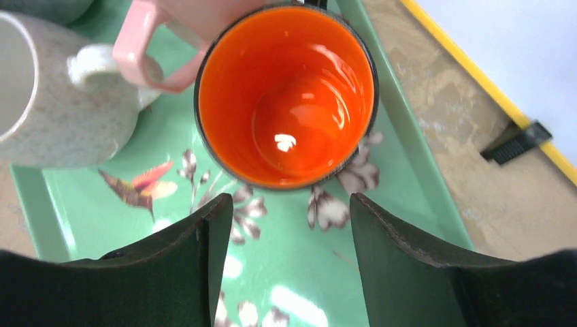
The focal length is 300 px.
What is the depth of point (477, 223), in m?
0.205
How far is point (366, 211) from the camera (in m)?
0.118
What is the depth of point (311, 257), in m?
0.217
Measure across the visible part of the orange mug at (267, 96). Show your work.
True span: about 8.3 cm
Edge pixels: (194, 96), (377, 96)
Span in pixels = 377 - 194 = 183 px
